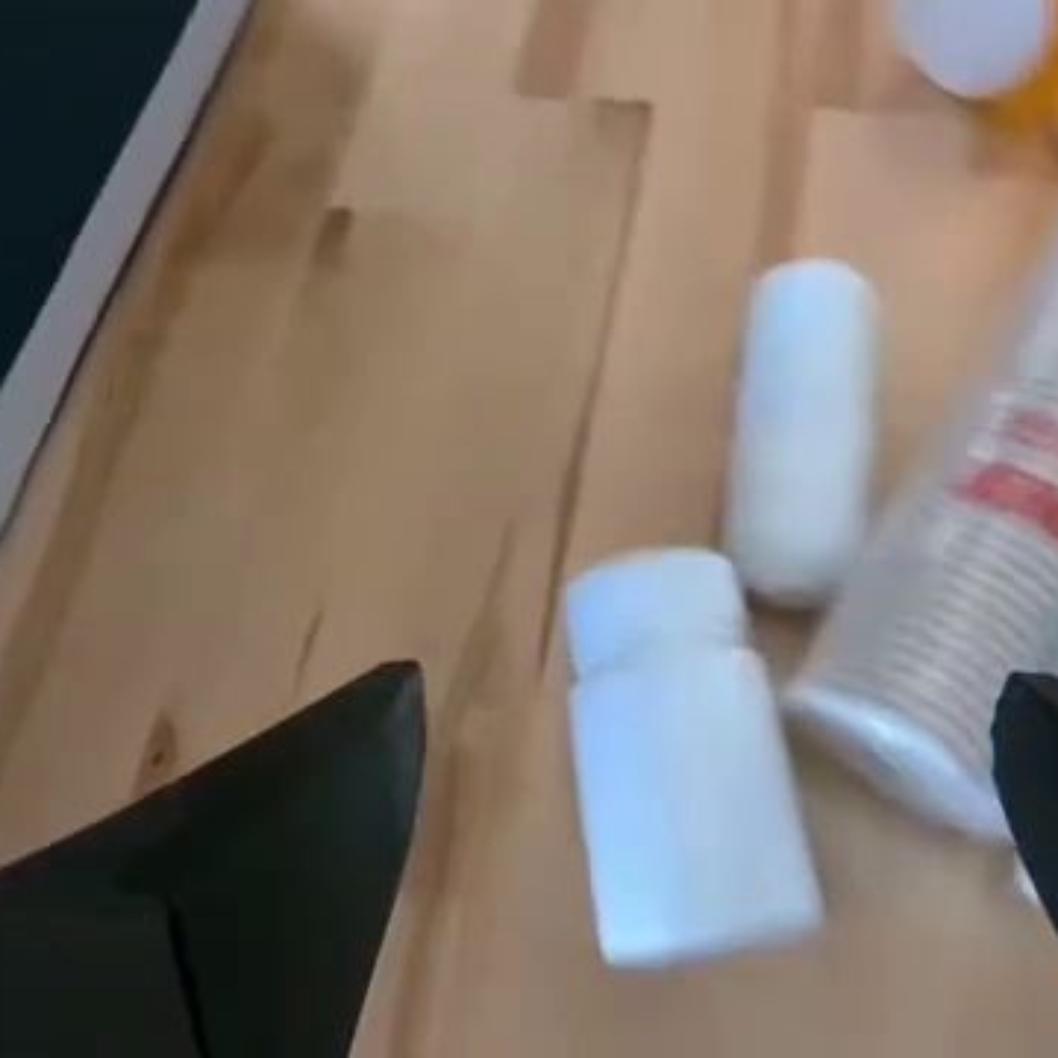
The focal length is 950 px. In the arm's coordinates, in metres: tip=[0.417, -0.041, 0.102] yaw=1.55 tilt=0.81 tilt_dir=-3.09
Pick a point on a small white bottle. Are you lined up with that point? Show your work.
Small white bottle: pixel (683, 756)
Going straight down, the gripper lands at: (711, 815)
Gap right in the picture ≈ -0.005 m
Gap up in the picture ≈ 0.012 m
Picture right, in the arm's axes = (cos(yaw), sin(yaw)) = (cos(1.55), sin(1.55)) = (0.021, 1.000)
Picture up, in the arm's axes = (-sin(yaw), cos(yaw)) = (-1.000, 0.021)
Move = gap right * picture right + gap up * picture up = -0.005 * (0.021, 1.000) + 0.012 * (-1.000, 0.021) = (-0.012, -0.005) m
New position = tip + move = (0.417, -0.041) + (-0.012, -0.005) = (0.405, -0.046) m
Length of the move = sqrt((-0.012)^2 + (-0.005)^2) = 0.013 m
Lined up (within 0.02 m)? 0.013 < 0.02, so yes
